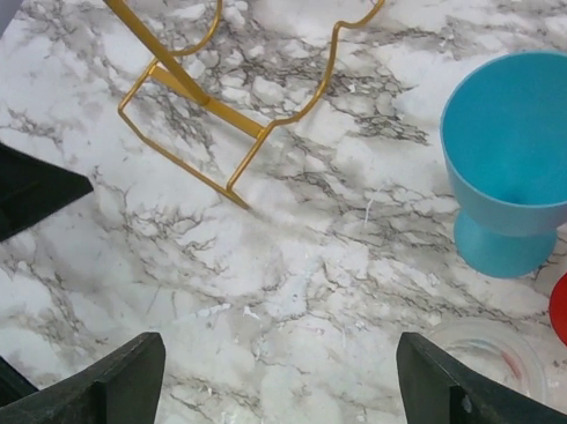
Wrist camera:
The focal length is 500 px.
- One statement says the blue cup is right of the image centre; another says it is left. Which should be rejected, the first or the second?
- the second
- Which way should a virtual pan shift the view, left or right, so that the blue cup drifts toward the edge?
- left
